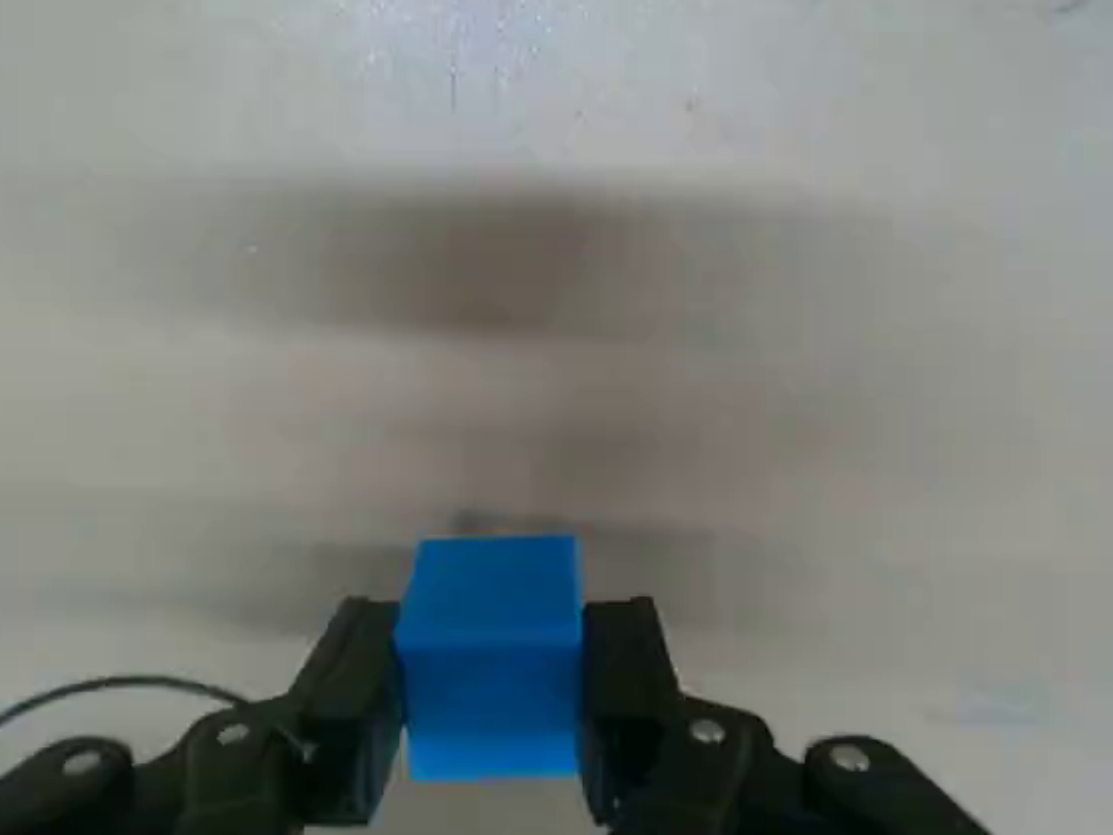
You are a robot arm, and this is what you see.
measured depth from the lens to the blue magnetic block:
123 millimetres.
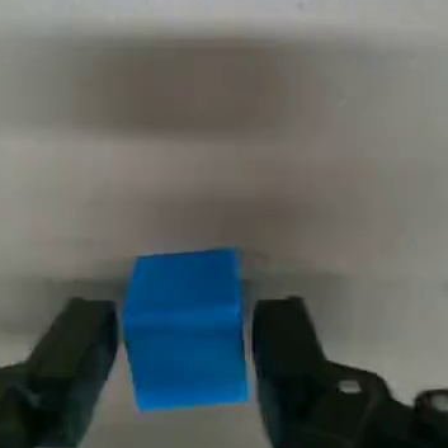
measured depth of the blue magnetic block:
134 millimetres.
